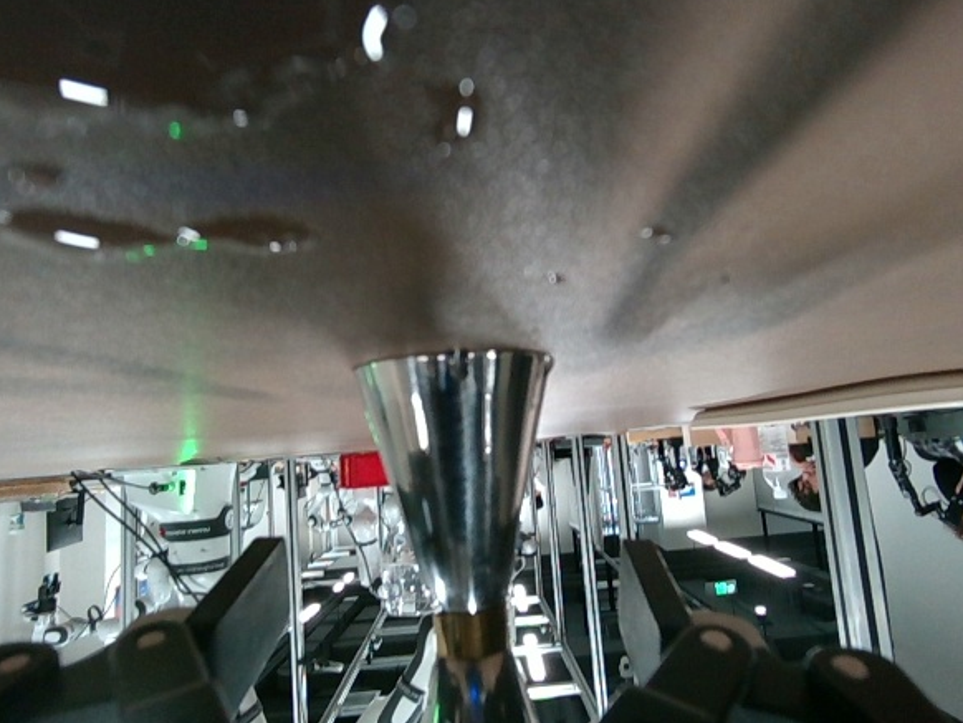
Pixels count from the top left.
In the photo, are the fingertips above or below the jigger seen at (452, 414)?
below
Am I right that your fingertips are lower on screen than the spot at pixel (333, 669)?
no
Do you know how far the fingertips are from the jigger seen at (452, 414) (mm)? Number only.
68
